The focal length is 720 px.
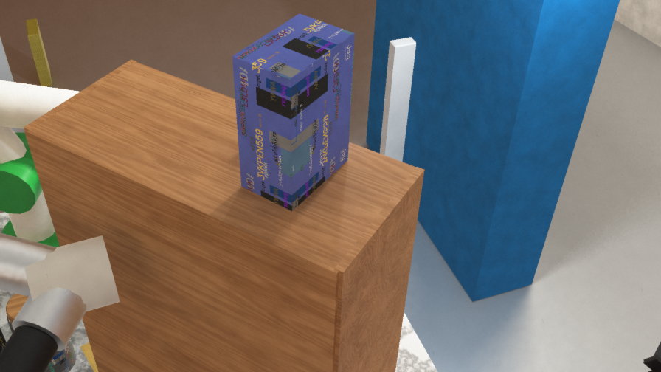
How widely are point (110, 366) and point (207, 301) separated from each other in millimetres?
345

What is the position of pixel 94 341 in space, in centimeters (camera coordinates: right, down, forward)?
(-33.8, 22.3, 103.8)

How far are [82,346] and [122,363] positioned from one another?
20.1 centimetres

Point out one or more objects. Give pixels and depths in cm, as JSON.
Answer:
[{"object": "box", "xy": [293, 108], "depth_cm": 63.8}]

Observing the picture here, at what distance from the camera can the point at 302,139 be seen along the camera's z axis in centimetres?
67.4

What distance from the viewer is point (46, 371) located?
1123 mm

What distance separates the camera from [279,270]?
2.291 feet

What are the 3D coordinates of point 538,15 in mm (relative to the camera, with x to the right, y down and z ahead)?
(480, -391, 1667)

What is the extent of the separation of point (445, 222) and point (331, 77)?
1.763 meters

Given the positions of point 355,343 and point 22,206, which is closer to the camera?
point 355,343

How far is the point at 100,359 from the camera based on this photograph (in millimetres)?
1065

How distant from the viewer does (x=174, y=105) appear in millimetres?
847

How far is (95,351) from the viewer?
1059 millimetres

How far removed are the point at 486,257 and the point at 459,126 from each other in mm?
406

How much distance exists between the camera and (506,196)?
2039 mm

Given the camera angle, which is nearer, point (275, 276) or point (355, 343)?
point (275, 276)

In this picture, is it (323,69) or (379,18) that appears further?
(379,18)

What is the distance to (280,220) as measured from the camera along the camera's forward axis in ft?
2.313
